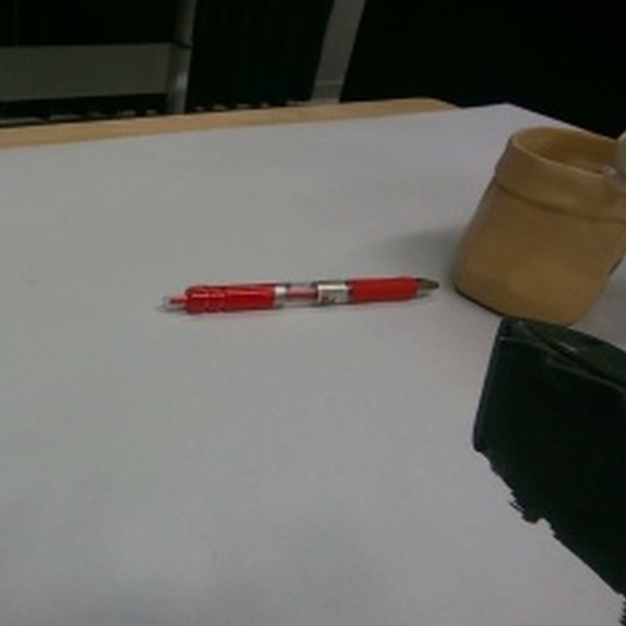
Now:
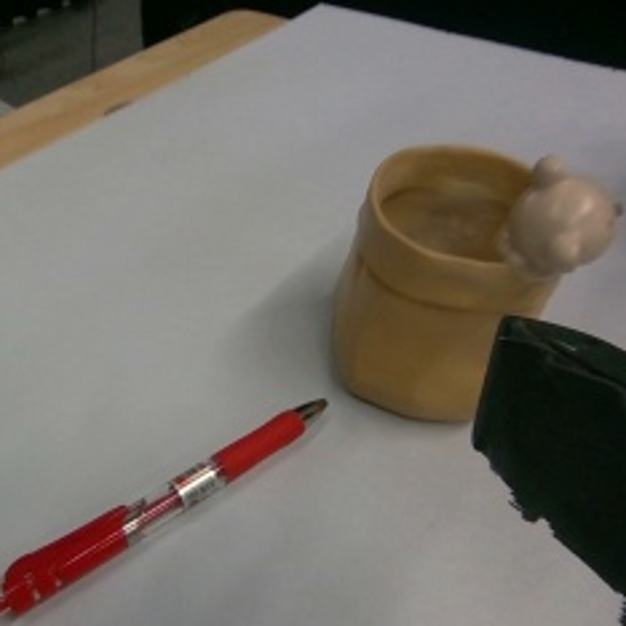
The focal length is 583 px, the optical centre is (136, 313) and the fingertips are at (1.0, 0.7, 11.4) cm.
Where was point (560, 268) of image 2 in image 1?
out of view
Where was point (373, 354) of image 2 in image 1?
[483, 250]
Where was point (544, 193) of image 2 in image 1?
out of view
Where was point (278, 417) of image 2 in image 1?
[398, 279]
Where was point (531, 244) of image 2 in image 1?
[623, 159]
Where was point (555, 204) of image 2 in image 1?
out of view
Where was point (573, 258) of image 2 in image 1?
out of view
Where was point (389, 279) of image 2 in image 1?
[509, 182]
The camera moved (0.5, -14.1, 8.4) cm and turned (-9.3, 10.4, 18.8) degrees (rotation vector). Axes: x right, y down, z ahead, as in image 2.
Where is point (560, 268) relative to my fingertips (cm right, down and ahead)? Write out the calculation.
In image 1: out of view, so can't triangulate
Estimated depth: about 16.5 cm
Right of the camera = (x - centre x) * depth / focal length = (560 - 136) * 16.5 / 583 = 12.0 cm
Down from the camera = (y - centre y) * depth / focal length = (268 - 313) * 16.5 / 583 = -1.3 cm
From the fingertips = (right, down, depth) - fingertips = (12.0, -1.3, 16.5) - (1.0, 0.7, 11.4) = (11.0, -2.0, 5.1) cm
Between the fingers? no
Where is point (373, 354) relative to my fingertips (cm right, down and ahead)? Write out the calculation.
In image 1: (483, 250)
Lens distortion: small
Without the rotation = (483, 250) rotated by (9.3, -10.4, -18.8) degrees = (314, 73)
Disparity in y = 73 - 354 = -281 px
Pixels from centre = 73 - 313 = -240 px
Depth = (focal length * move down - pixels from centre * move ahead) / disparity = (583 * (-14.1) - (-240) * 8.4) / (-281) = (-8220.3 - (-2016)) / (-281) = -6204.3 / (-281) = 22.1 cm
Right of the camera = (x - centre x) * depth / focal length = (373 - 136) * 22.1 / 583 = 9.0 cm
Down from the camera = (y - centre y) * depth / focal length = (354 - 313) * 22.1 / 583 = 1.6 cm
From the fingertips = (right, down, depth) - fingertips = (9.0, 1.6, 22.1) - (1.0, 0.7, 11.4) = (8.0, 0.9, 10.7) cm
Between the fingers? no
